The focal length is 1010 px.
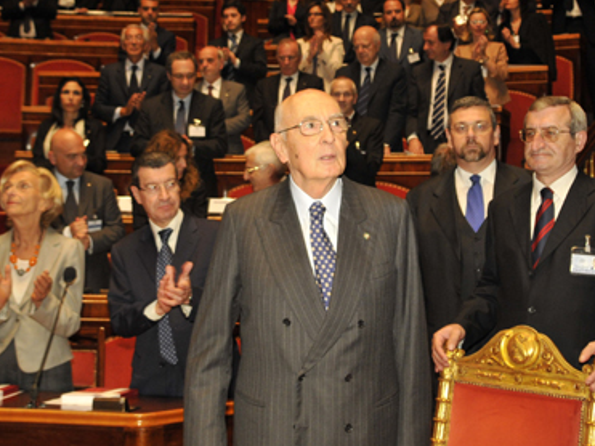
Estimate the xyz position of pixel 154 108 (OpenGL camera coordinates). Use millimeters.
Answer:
(-848, 683, -6002)

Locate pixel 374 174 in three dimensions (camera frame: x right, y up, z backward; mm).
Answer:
(399, 254, -5226)

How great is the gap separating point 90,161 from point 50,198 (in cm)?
266

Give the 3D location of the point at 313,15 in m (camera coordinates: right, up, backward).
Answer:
(0.12, 1.52, -7.33)

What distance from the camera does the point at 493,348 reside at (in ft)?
8.30

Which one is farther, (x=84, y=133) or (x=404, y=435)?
(x=84, y=133)

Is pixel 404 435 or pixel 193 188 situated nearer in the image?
pixel 404 435

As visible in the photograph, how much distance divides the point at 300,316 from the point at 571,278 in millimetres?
949

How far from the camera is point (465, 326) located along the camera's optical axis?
2762 mm

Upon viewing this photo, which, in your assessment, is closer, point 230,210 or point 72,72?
point 230,210

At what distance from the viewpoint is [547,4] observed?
7.90 m

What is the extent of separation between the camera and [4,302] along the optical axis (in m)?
3.19

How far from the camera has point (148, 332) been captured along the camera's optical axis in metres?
3.15

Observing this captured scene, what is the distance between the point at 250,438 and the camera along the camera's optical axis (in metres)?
2.08

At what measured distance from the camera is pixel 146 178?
3.21 meters

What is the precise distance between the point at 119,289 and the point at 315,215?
1.23 meters

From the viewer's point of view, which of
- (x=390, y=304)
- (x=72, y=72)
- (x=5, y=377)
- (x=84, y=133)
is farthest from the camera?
(x=72, y=72)

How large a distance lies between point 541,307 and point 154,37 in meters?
5.24

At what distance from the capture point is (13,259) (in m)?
3.33

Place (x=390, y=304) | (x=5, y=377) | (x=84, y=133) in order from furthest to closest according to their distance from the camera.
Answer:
(x=84, y=133) > (x=5, y=377) > (x=390, y=304)

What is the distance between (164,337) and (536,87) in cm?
439

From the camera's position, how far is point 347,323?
6.80ft

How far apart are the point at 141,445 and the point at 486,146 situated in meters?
1.58
